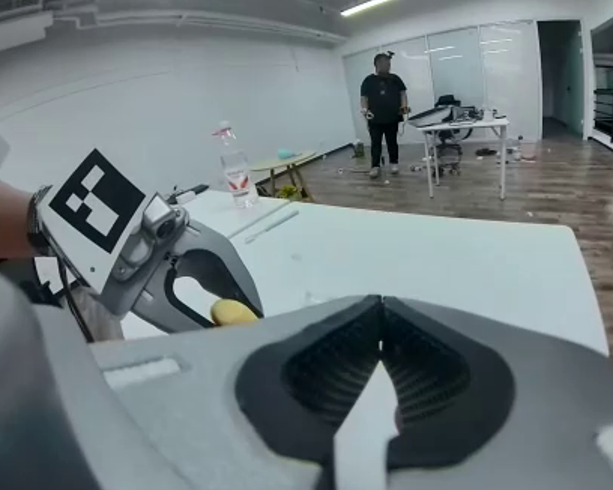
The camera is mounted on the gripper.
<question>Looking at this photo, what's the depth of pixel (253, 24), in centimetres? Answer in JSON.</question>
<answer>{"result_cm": 269.8}</answer>
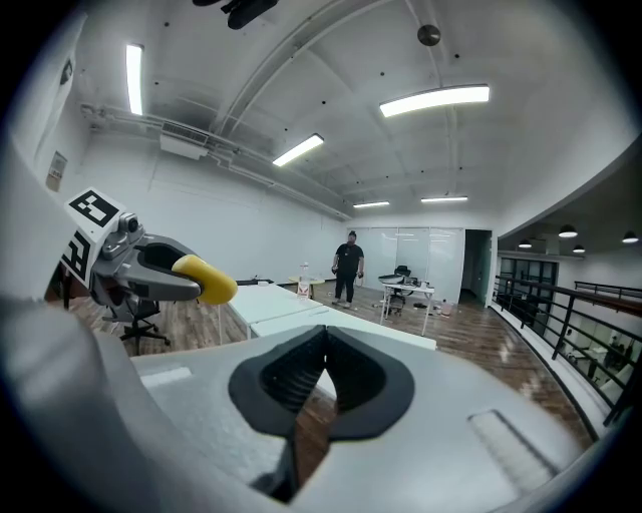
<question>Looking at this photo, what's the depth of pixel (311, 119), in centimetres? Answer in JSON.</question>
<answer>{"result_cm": 230.2}</answer>
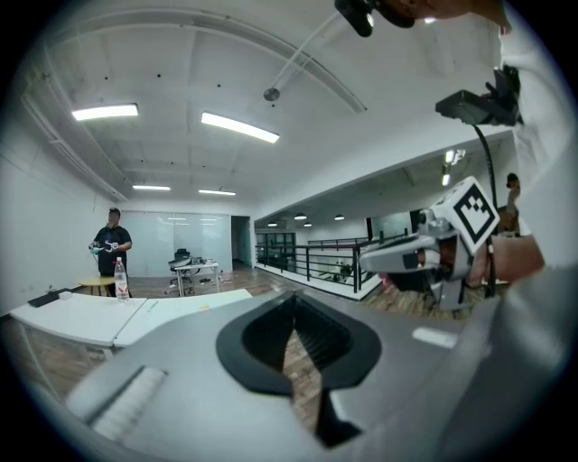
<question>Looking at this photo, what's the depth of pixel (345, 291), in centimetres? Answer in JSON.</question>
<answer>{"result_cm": 237.1}</answer>
